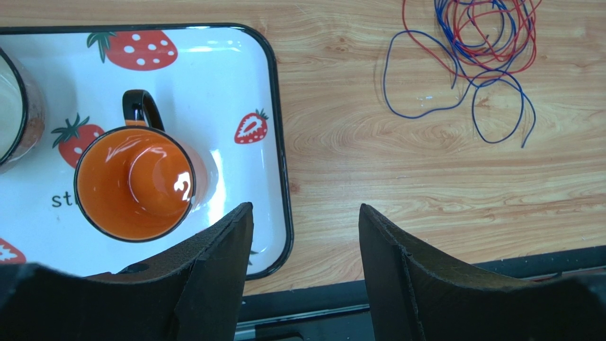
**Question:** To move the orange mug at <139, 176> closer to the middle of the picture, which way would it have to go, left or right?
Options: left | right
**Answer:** right

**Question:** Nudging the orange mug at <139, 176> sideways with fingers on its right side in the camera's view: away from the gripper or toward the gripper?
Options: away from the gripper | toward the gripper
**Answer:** away from the gripper

